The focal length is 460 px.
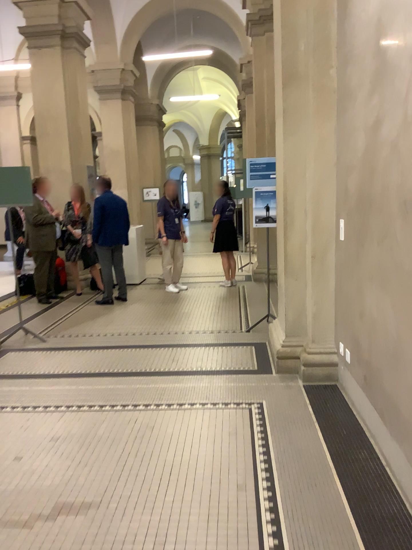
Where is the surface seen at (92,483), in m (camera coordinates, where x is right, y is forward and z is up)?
(-0.57, 2.33, -1.09)

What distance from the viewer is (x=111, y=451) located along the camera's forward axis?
263 cm

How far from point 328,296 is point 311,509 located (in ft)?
5.68

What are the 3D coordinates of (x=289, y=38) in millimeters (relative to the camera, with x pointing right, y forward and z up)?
(627, 3404, 1705)

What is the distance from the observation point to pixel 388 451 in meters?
2.35

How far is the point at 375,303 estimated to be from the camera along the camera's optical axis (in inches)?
97.4

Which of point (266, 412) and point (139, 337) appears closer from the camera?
point (266, 412)

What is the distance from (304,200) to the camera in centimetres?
347

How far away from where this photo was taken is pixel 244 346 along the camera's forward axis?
4.24 meters

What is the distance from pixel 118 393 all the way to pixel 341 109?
253 cm

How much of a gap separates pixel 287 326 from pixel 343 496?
5.74ft

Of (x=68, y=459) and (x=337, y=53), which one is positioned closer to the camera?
(x=68, y=459)

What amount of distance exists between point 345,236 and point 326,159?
1.94 ft

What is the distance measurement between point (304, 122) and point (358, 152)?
2.58 feet

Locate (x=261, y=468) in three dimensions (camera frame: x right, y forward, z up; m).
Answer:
(0.30, 2.39, -1.04)

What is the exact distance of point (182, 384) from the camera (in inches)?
140

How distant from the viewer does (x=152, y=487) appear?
2275mm

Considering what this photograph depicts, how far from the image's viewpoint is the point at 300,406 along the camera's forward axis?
122 inches

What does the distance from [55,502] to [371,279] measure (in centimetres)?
197

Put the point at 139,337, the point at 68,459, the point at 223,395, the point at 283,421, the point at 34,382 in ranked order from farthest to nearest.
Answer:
the point at 139,337 → the point at 34,382 → the point at 223,395 → the point at 283,421 → the point at 68,459

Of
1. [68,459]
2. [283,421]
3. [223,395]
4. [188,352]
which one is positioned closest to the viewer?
[68,459]

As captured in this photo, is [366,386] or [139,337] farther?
[139,337]

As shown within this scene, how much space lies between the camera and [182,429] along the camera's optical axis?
2.86 metres
